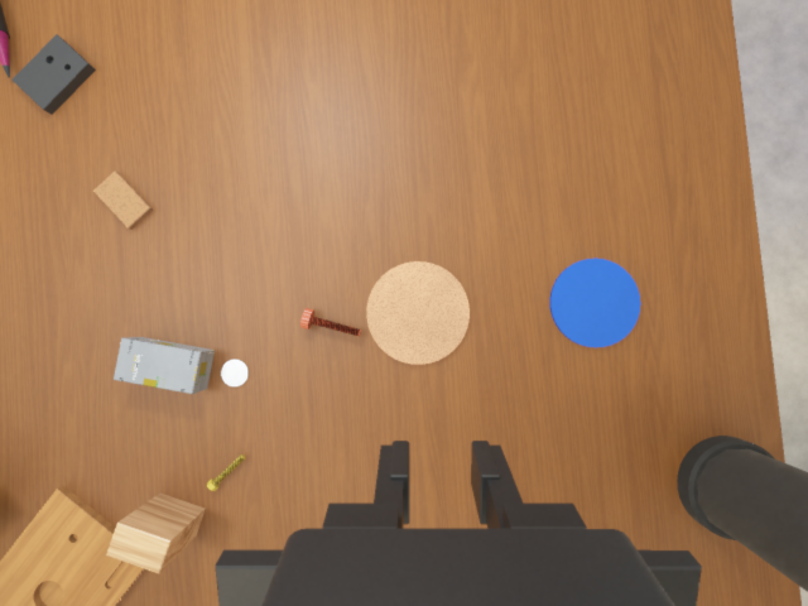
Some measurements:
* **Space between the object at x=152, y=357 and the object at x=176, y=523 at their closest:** 10cm
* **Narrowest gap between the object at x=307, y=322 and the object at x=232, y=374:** 7cm
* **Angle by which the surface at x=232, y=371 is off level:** 0 degrees
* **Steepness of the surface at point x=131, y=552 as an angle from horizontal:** 0 degrees
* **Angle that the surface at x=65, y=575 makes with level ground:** 0 degrees
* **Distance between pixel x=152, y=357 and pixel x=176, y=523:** 15cm
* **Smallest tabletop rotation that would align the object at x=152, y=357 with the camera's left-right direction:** 10 degrees
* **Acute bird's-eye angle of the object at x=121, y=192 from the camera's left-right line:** 46 degrees
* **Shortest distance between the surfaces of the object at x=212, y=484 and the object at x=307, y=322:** 13cm
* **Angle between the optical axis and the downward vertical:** 2 degrees
